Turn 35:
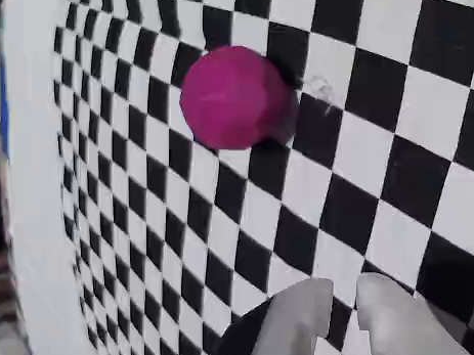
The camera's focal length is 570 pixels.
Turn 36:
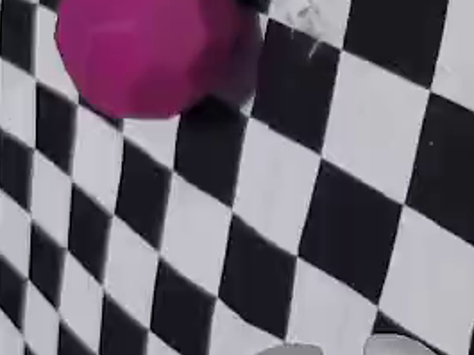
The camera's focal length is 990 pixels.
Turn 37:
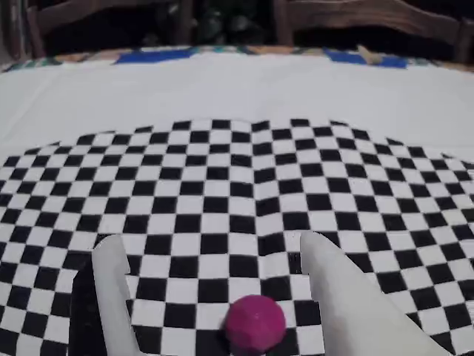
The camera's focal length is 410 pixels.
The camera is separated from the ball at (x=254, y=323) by 19.8 centimetres.
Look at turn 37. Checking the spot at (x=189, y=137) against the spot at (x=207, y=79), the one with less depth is the spot at (x=189, y=137).
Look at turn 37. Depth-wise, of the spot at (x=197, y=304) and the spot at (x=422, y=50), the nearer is the spot at (x=197, y=304).
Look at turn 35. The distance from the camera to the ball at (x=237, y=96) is 16.7 centimetres.
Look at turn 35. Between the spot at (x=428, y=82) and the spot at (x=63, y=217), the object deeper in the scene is the spot at (x=63, y=217).
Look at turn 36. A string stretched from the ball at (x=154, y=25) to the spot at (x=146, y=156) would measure 5.6 centimetres.
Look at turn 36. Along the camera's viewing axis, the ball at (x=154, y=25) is 16.6 centimetres out.
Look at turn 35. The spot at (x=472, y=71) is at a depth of 12.8 centimetres.
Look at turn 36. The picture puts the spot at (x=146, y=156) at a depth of 21.7 centimetres.
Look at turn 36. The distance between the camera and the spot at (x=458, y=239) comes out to 15.4 centimetres.
